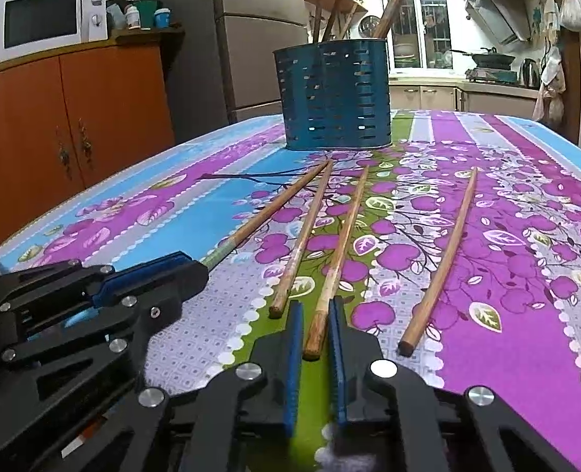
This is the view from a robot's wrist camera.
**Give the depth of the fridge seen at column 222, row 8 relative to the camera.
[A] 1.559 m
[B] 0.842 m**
B

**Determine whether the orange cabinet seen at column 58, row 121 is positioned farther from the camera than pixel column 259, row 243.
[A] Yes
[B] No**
A

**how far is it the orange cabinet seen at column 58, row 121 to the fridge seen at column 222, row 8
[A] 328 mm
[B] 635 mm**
B

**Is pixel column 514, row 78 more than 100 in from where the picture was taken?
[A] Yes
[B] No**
B

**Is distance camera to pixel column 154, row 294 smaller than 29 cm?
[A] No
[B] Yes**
B

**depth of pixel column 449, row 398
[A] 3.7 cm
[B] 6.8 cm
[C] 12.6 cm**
B

